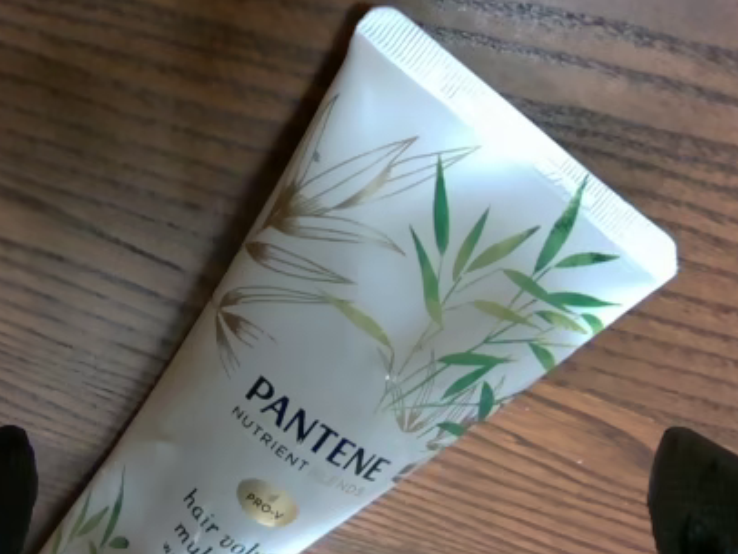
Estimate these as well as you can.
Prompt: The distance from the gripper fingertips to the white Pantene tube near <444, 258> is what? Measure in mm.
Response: About 41 millimetres.

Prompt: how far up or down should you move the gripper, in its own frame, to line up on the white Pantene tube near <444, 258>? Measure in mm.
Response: 23 millimetres up.

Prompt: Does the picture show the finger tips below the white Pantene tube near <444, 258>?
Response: Yes.

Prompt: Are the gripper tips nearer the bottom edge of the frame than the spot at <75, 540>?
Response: No.

